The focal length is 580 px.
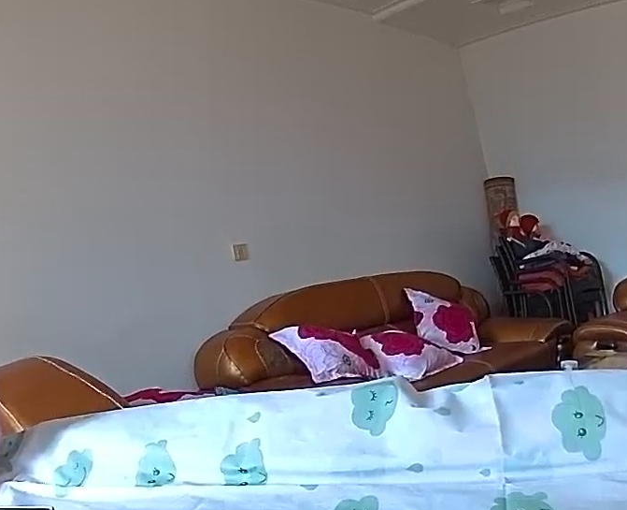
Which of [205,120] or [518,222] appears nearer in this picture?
[205,120]

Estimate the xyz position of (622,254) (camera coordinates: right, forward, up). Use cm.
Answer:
(226.7, 382.4, 16.4)

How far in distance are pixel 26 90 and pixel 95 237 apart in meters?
0.828

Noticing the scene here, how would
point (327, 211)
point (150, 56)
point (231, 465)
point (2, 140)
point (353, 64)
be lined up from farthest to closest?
point (353, 64), point (327, 211), point (150, 56), point (2, 140), point (231, 465)

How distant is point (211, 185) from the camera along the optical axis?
3.003 metres

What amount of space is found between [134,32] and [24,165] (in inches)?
39.45

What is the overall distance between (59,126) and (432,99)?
113.32 inches

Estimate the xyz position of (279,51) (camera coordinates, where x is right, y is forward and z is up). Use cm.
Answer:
(-16.8, 349.5, 130.5)

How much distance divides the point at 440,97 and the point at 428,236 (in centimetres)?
126.1

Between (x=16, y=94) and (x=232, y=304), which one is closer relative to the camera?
(x=16, y=94)

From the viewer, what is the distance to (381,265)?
3.687 metres

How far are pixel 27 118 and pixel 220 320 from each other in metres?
1.407

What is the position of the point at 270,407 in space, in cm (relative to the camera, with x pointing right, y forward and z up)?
(-3.9, 50.7, -13.8)

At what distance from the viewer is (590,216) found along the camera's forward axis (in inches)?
158.74

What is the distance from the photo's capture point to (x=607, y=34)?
380.8 cm

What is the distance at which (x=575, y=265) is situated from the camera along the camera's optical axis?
3.781 m

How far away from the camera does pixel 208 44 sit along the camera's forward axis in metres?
3.173

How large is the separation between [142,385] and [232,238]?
36.02 inches

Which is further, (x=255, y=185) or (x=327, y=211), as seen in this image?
(x=327, y=211)

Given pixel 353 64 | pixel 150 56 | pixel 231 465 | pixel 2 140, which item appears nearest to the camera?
pixel 231 465

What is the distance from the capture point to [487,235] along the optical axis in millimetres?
4513

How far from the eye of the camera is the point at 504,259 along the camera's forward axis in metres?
4.043

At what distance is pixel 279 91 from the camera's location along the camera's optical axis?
343.8 centimetres
